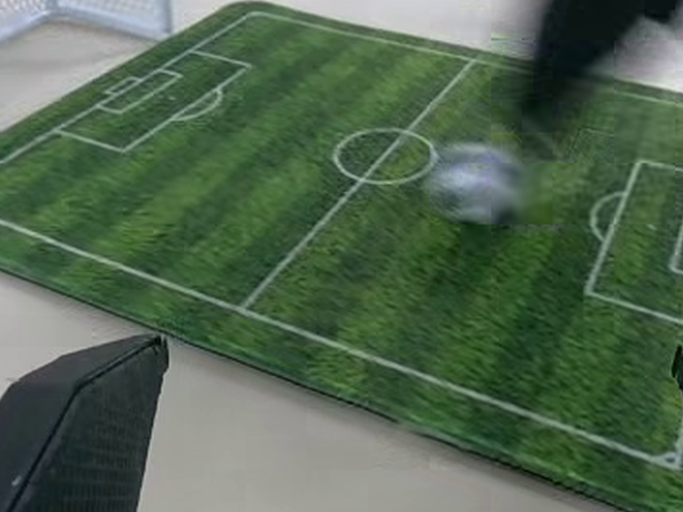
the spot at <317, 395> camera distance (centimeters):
16.4
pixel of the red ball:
not visible
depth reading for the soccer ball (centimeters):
22.6
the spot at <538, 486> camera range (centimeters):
14.4
